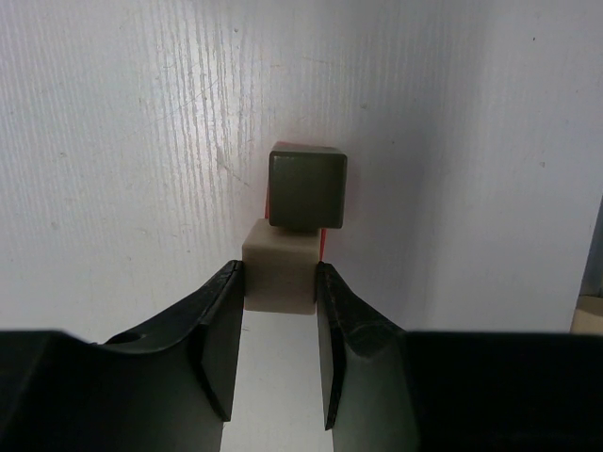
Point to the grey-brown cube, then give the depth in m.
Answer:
(307, 185), 0.139 m

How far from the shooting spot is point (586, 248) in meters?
0.211

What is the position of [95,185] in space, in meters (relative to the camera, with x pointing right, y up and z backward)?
(-0.107, 0.024, -0.198)

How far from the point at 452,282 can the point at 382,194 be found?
70 mm

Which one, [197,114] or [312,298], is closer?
[312,298]

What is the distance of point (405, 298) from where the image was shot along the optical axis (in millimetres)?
220

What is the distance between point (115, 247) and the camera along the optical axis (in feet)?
0.685

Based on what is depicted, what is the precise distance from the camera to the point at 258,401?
242mm

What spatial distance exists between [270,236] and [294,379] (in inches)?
5.14

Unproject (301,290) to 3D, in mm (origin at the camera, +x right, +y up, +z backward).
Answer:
(3, -24, -146)

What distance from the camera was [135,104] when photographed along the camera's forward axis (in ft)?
0.609

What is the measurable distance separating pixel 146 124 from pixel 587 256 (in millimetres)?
257

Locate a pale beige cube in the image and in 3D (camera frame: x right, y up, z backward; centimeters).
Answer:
(280, 273), at (-0.5, -1.7, -14.4)

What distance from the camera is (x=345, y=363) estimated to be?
2.91 inches

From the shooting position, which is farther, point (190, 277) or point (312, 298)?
point (190, 277)

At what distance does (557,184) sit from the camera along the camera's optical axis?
0.654 feet

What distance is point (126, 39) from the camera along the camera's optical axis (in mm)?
177

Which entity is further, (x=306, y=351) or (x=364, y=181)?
(x=306, y=351)

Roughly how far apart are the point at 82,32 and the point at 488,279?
25.2cm
